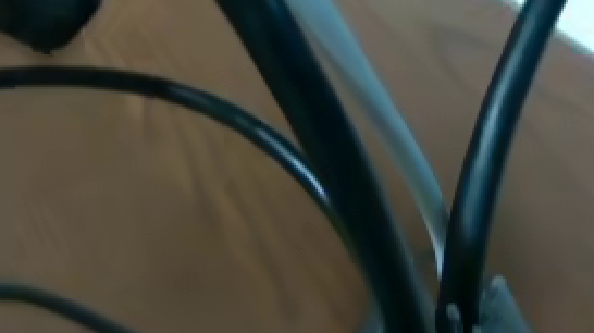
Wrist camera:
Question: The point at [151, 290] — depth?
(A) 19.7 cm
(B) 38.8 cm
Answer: (B)

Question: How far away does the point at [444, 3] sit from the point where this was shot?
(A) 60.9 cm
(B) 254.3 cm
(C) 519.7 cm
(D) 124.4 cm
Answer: (A)

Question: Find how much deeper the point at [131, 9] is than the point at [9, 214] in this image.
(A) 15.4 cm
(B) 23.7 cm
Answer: (A)

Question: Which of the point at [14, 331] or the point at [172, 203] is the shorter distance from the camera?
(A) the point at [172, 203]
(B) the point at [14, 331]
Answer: (B)

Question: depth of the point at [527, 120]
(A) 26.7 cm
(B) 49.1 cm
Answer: (B)

